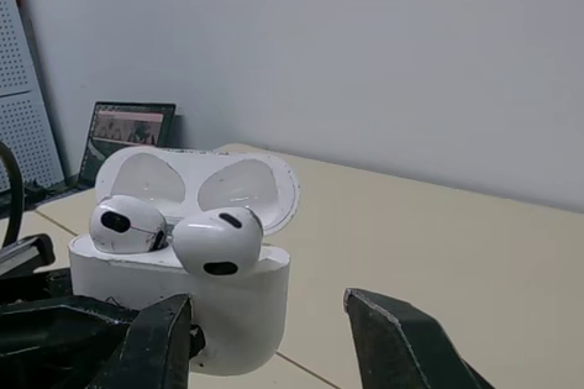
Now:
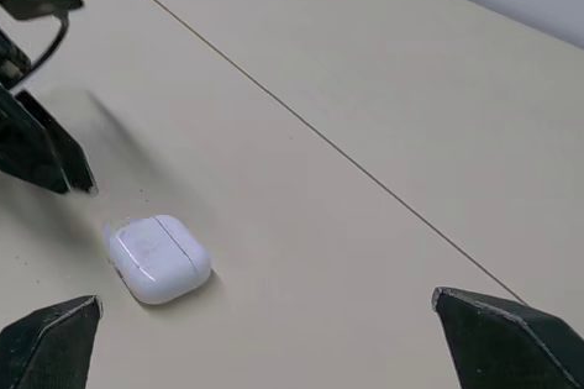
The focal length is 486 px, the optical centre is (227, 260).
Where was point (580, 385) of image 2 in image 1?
on the gripper
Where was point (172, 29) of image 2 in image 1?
hidden
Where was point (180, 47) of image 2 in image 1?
hidden
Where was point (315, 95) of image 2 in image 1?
hidden
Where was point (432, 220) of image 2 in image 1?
out of view
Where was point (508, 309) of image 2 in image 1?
on the gripper
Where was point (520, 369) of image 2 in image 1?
on the gripper
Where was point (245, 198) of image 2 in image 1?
out of view
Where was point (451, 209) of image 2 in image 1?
out of view
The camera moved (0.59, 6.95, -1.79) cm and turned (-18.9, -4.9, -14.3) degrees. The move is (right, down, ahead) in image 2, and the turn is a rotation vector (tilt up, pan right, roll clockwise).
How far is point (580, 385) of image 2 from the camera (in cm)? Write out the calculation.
Match in image 1: it moves with the camera, so can't triangulate
Depth by eye ~ 6.2 cm
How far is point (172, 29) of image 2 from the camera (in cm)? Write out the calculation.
Match in image 1: hidden, so can't triangulate
Depth by eye ~ 47.8 cm
